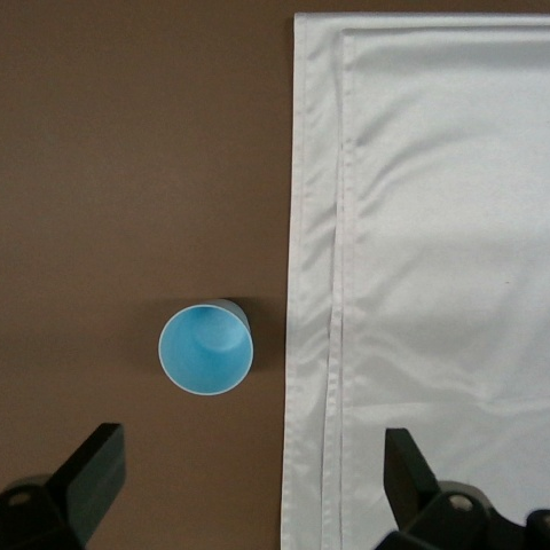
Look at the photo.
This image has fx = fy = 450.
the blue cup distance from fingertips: 28.4 cm
